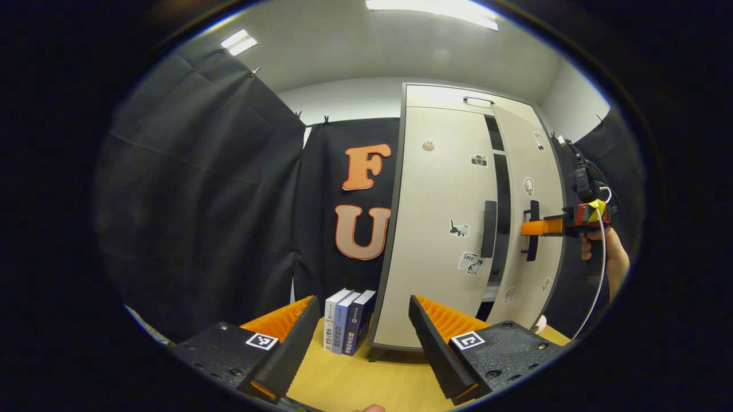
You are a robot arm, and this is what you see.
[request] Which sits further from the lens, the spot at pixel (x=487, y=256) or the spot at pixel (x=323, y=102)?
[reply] As for the spot at pixel (x=323, y=102) and the spot at pixel (x=487, y=256), the farther away is the spot at pixel (x=323, y=102).
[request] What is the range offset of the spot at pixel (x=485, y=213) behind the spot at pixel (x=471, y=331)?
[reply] From the viewpoint, the spot at pixel (x=485, y=213) is farther than the spot at pixel (x=471, y=331) by approximately 28.0 centimeters.
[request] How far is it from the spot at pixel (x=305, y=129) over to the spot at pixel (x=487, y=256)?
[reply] In the real scene, the spot at pixel (x=305, y=129) and the spot at pixel (x=487, y=256) are separated by 162.5 centimeters, point to point.
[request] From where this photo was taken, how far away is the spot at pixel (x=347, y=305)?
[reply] The depth of the spot at pixel (x=347, y=305) is 47.6 centimeters.
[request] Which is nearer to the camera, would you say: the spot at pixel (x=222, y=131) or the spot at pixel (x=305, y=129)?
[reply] Comparing the spot at pixel (x=222, y=131) with the spot at pixel (x=305, y=129), the nearer to the camera is the spot at pixel (x=222, y=131).
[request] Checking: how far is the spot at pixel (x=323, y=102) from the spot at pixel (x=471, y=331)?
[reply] Straight-line distance, the spot at pixel (x=323, y=102) to the spot at pixel (x=471, y=331): 234.8 centimeters.
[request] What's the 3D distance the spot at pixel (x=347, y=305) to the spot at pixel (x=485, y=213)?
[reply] A straight line from the spot at pixel (x=347, y=305) to the spot at pixel (x=485, y=213) would be 47.2 centimeters long.
